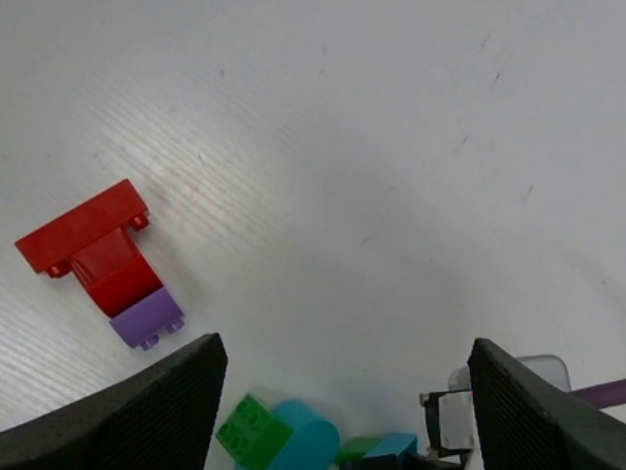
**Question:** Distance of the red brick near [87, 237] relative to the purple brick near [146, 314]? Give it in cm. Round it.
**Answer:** 5

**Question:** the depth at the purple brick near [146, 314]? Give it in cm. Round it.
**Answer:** 30

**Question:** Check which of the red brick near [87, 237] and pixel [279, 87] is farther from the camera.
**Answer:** pixel [279, 87]

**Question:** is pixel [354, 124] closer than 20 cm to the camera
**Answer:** No

